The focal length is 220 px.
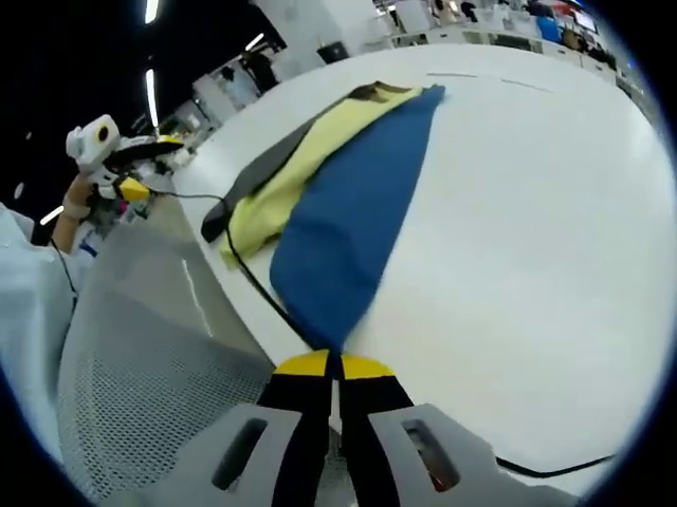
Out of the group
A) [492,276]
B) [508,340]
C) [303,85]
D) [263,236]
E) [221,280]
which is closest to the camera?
[508,340]

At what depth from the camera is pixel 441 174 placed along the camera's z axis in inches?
7.24

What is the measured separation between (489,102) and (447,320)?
1.061 ft

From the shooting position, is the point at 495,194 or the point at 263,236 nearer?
the point at 495,194

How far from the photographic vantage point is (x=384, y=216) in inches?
7.13

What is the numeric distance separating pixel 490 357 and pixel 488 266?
6.0 cm

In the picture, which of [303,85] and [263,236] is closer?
[263,236]

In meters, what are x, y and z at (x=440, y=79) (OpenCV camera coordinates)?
(0.217, -0.358, 0.316)

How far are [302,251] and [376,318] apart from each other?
84 millimetres

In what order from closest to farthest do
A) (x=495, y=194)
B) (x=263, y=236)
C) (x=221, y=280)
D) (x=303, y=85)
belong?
(x=495, y=194) < (x=263, y=236) < (x=221, y=280) < (x=303, y=85)

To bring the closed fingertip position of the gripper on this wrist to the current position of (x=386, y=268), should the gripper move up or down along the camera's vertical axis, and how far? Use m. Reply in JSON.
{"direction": "up", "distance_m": 0.045}

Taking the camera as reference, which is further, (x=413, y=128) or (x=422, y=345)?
(x=413, y=128)

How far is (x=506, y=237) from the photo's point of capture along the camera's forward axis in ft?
0.417

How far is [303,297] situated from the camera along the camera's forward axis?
0.164 metres

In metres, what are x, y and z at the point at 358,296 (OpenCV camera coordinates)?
(0.016, 0.029, 0.154)

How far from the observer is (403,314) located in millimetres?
137

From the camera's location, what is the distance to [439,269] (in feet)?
0.463

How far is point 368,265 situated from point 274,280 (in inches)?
3.18

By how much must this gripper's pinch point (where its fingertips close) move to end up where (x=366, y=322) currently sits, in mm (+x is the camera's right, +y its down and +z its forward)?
(10, -9, 18)

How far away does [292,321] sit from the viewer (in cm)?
17.1

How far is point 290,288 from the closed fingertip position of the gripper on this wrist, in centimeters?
7.1

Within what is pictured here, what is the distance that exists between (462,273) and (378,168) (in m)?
0.129

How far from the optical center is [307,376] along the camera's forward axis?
0.270ft

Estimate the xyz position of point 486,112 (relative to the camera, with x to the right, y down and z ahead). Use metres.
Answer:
(0.205, -0.193, 0.206)

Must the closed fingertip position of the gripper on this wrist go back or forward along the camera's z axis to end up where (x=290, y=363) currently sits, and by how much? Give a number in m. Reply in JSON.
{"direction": "back", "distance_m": 0.036}

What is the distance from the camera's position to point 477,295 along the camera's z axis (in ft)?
0.393

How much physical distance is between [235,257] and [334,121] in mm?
246
